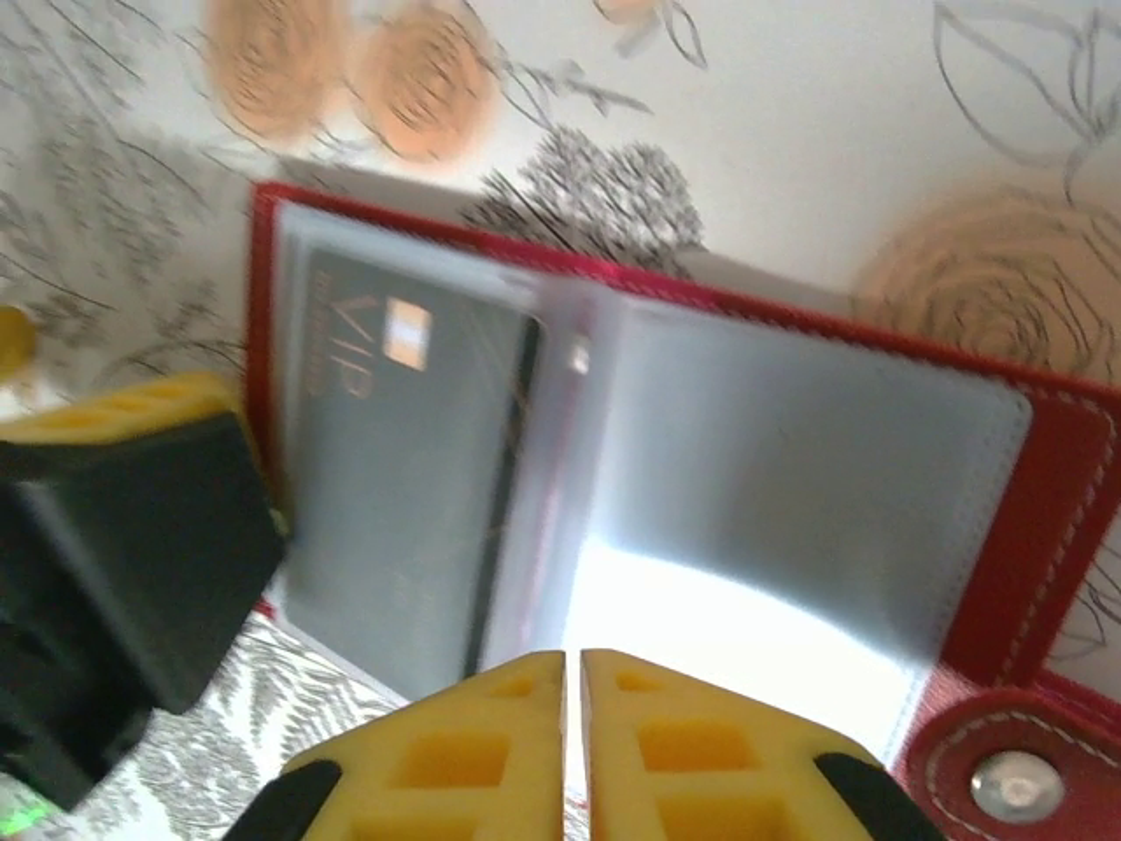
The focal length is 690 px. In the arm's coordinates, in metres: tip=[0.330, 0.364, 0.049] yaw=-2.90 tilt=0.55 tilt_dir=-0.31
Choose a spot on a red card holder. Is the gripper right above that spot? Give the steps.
Red card holder: pixel (1060, 528)
Spot straight below the gripper: (654, 595)
Offset right in the picture ~ 0.059 m
Offset up in the picture ~ 0.021 m
Picture right, in the arm's axes = (cos(yaw), sin(yaw)) = (cos(-2.90), sin(-2.90)) = (-0.971, -0.239)
Picture up, in the arm's axes = (-sin(yaw), cos(yaw)) = (0.239, -0.971)
Move = offset right * picture right + offset up * picture up = 0.059 * (-0.971, -0.239) + 0.021 * (0.239, -0.971) = (-0.052, -0.034) m
New position = tip + move = (0.330, 0.364) + (-0.052, -0.034) = (0.278, 0.330) m
Length of the move = sqrt((-0.052)**2 + (-0.034)**2) = 0.062 m
Lined up (within 0.02 m)? 0.062 >= 0.02, so no
